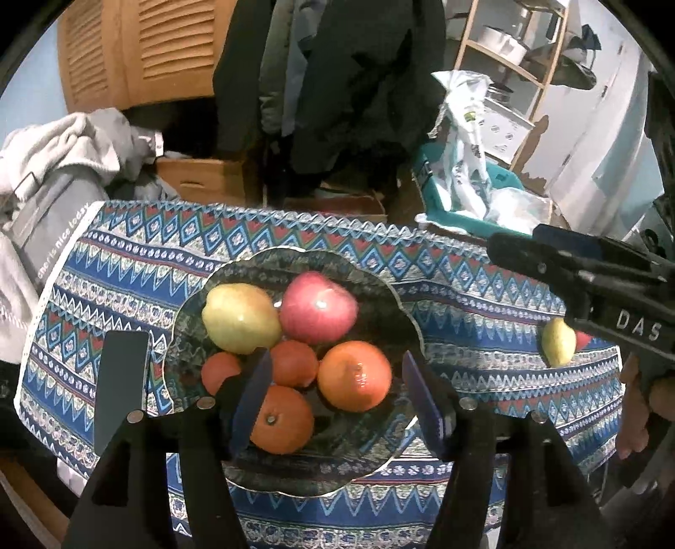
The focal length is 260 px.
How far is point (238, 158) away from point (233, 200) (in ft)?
0.487

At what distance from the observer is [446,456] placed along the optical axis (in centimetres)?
6.4

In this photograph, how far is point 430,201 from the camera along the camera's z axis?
48.5 centimetres

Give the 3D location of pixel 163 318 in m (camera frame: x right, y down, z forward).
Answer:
(-0.206, 0.041, 0.259)

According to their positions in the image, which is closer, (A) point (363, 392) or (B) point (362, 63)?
(A) point (363, 392)

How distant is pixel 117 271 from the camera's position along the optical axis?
0.262m

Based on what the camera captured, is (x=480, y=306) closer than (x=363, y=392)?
No

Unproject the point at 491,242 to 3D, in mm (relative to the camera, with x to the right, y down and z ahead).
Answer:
(81, -22, 117)

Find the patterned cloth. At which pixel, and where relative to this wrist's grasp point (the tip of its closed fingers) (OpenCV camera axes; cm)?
[126, 262], offset (-29.0, -6.6, 14.1)

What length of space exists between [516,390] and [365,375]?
24.3 centimetres

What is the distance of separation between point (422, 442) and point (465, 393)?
76 mm

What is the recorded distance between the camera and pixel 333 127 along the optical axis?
420 mm

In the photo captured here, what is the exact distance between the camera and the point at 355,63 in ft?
1.002

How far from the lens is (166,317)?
261 mm

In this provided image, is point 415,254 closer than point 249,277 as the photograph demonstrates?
No

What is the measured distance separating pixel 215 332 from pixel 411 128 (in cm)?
52.1

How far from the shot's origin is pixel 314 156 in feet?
1.504

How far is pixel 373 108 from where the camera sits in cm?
46.7
